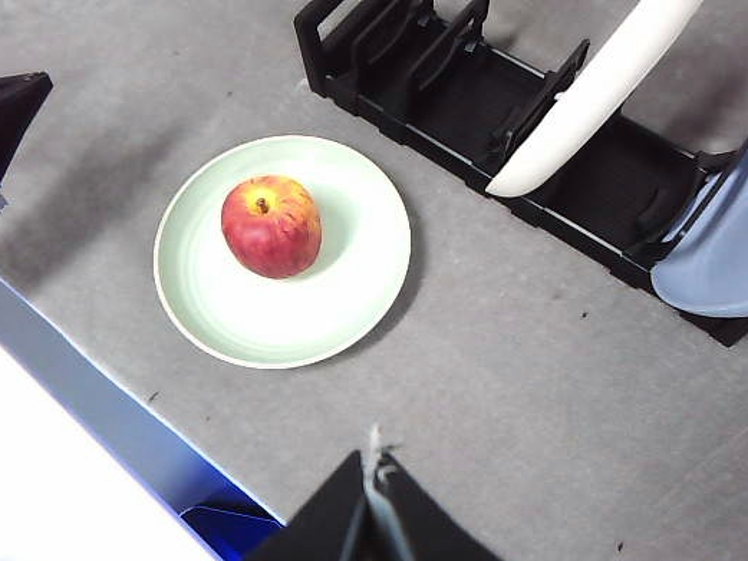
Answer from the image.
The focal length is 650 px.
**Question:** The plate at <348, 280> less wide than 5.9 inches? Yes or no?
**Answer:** No.

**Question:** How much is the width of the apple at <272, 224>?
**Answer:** 3 inches.

